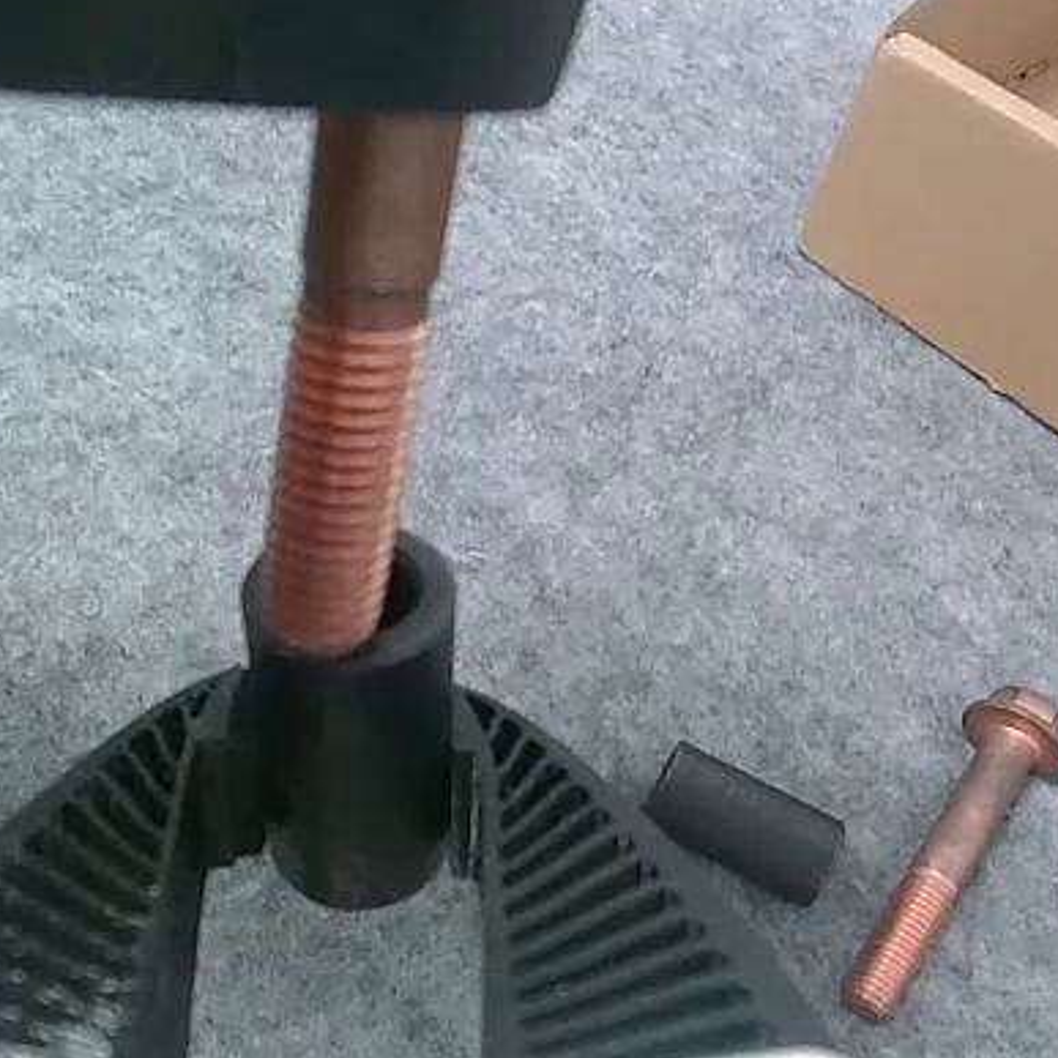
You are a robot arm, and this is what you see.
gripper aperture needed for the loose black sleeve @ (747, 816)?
1.7 centimetres
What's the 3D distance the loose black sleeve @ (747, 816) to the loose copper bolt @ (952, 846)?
4.2 centimetres
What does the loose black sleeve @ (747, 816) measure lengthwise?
3.4 centimetres
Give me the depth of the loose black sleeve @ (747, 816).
22.9 centimetres
